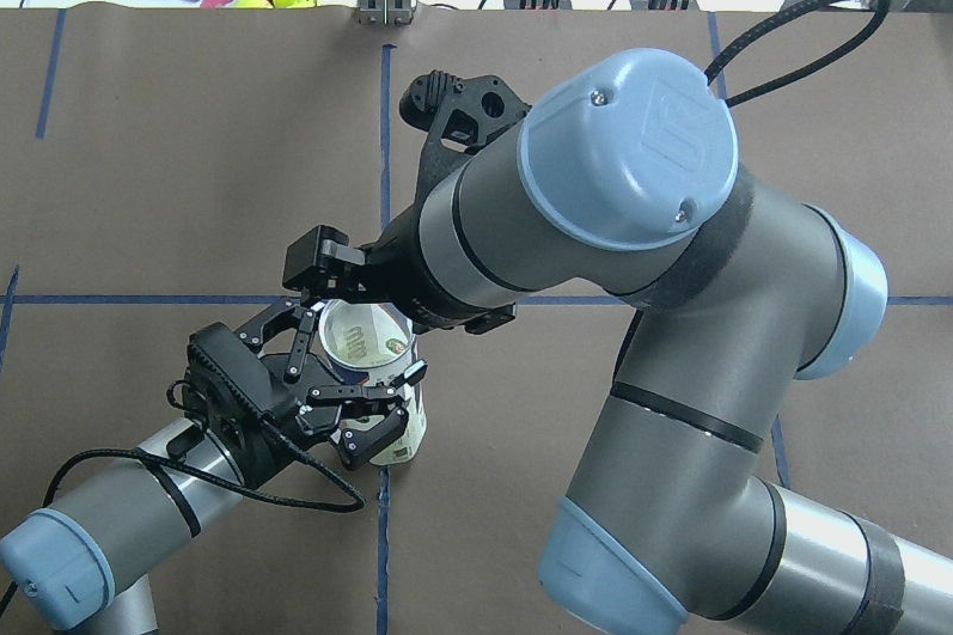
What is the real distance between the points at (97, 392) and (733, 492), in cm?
66.6
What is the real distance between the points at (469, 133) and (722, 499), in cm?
24.3
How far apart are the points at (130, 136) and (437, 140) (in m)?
0.632
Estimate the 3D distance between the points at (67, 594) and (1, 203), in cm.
58.6
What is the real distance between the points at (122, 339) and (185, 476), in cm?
37.4
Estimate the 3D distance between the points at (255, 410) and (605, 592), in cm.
25.1
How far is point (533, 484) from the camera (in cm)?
82.5
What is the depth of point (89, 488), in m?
0.549
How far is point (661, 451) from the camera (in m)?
0.376
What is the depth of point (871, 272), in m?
0.385
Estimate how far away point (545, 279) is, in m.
0.396
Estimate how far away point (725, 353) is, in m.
0.371
